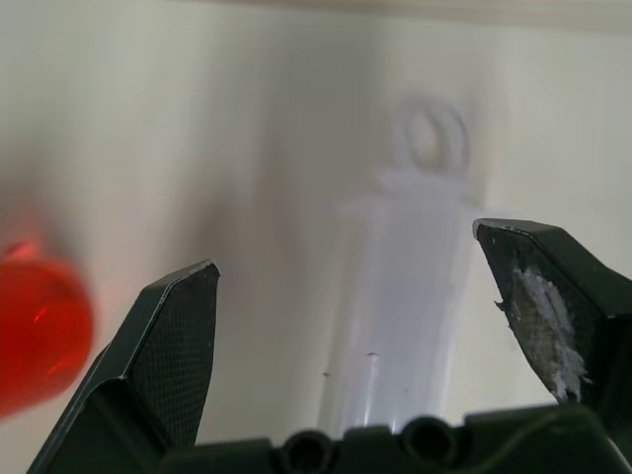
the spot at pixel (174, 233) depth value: 14.5 cm
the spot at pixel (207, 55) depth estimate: 15.0 cm
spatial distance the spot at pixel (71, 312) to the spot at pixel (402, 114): 14.0 cm
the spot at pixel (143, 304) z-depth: 7.3 cm
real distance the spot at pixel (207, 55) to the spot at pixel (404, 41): 7.4 cm
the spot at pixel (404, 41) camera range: 14.0 cm
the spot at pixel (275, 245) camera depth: 13.9 cm
